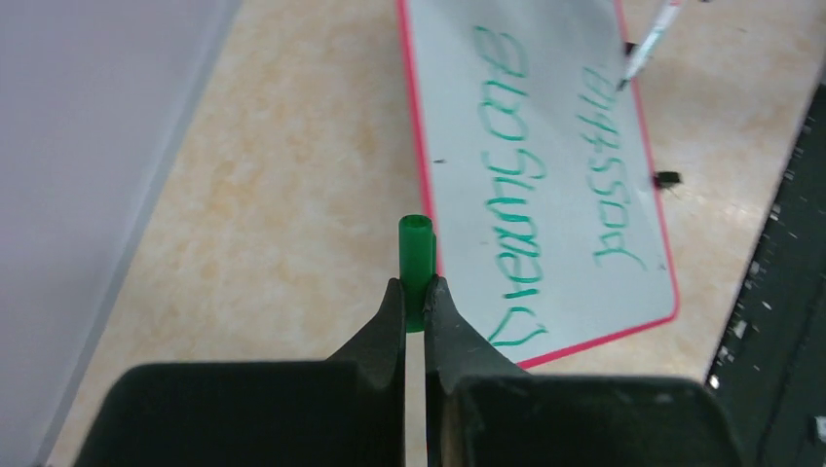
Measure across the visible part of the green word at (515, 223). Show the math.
True size: about 24.5 cm
Endpoints: (506, 34), (521, 344)
Size in the image = sqrt((521 - 506)^2 + (344 - 34)^2) = 310 px
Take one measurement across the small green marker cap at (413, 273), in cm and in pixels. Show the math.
True size: about 1.2 cm
Endpoints: (399, 274), (434, 273)
Size in the image = sqrt((434 - 399)^2 + (274 - 273)^2) = 35 px
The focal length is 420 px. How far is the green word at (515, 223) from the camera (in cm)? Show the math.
Depth = focal length * true size / size in the image = 420 * 24.5 / 310 = 33.2 cm
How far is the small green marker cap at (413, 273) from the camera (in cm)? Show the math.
Depth = focal length * true size / size in the image = 420 * 1.2 / 35 = 14.4 cm
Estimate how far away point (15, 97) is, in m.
0.41
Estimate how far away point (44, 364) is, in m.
0.54
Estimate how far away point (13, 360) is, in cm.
50.6
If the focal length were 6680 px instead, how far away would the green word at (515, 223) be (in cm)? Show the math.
Depth = focal length * true size / size in the image = 6680 * 24.5 / 310 = 527.9 cm
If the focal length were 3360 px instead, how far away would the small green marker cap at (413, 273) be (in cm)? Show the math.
Depth = focal length * true size / size in the image = 3360 * 1.2 / 35 = 115.2 cm
